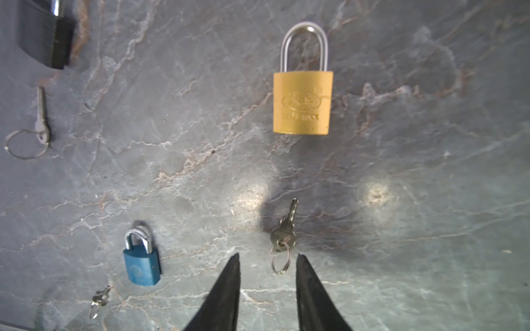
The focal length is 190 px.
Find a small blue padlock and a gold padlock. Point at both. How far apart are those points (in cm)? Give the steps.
Small blue padlock: at (142, 266), depth ≈ 13.5 cm
Gold padlock: at (302, 88), depth ≈ 7.7 cm
Offset across the image ≈ 14.6 cm
Depth offset = 13.5 − 7.7 = 5.8 cm
Distance = √(offset across the image² + depth offset²) = √(14.6² + 5.8²) = 15.7 cm
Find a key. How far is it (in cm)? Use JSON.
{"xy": [282, 235], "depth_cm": 10.9}
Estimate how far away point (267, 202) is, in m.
0.107
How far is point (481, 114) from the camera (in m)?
0.073
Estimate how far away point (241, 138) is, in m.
0.101
